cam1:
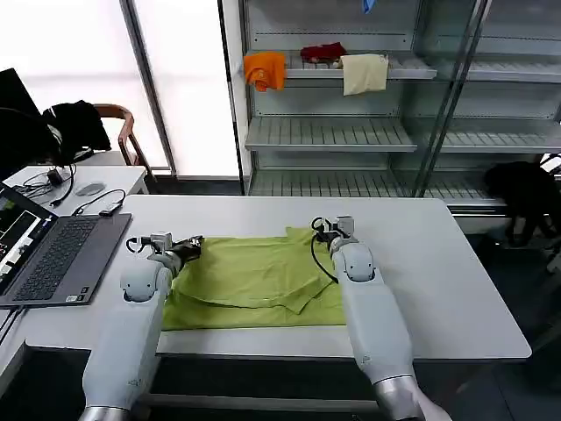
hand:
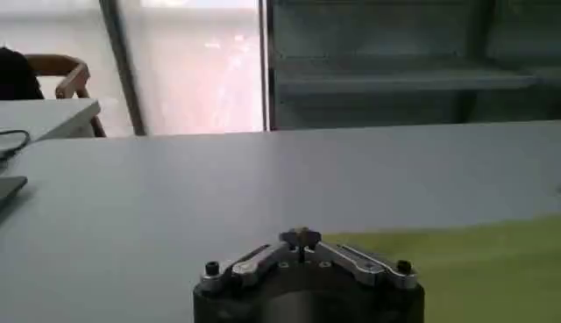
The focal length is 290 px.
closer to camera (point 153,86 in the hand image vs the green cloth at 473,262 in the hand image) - The green cloth at 473,262 in the hand image
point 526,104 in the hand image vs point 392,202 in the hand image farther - Point 526,104 in the hand image
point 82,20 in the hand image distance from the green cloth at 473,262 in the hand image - 68 in
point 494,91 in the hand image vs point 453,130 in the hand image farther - Point 494,91 in the hand image
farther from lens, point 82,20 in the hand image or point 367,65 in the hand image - Point 82,20 in the hand image
